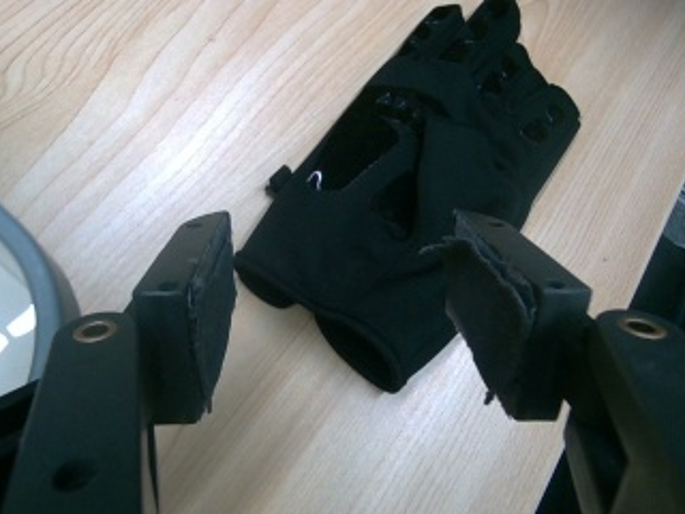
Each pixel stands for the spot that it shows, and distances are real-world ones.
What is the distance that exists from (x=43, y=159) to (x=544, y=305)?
192 mm

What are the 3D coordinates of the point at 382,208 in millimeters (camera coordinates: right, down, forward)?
(16, -20, 191)

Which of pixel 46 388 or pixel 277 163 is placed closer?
pixel 46 388

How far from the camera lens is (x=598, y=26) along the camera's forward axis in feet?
0.94

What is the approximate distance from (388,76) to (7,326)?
7.43 inches

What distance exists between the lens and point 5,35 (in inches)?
7.79

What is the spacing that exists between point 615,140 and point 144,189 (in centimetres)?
23.9

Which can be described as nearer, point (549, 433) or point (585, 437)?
point (585, 437)

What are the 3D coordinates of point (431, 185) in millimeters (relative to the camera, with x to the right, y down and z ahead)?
(37, -30, 198)

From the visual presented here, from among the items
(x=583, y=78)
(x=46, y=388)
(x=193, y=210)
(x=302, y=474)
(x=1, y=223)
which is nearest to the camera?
(x=46, y=388)

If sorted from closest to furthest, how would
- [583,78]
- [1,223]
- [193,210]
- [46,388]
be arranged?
1. [46,388]
2. [1,223]
3. [193,210]
4. [583,78]

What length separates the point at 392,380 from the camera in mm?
168

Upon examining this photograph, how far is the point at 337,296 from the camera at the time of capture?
165 mm

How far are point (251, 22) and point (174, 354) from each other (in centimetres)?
20.8

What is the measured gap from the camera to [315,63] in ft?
0.76

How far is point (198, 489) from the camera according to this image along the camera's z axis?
0.496ft

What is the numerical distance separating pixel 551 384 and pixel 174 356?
6.5cm

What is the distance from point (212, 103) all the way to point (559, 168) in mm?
173

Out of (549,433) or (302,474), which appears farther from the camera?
(549,433)

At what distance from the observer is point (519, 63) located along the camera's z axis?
242 mm

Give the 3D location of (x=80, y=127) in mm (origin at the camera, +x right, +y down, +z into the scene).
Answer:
(-112, -56, 189)

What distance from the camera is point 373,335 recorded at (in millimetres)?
158

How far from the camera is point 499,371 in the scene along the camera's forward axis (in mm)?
89
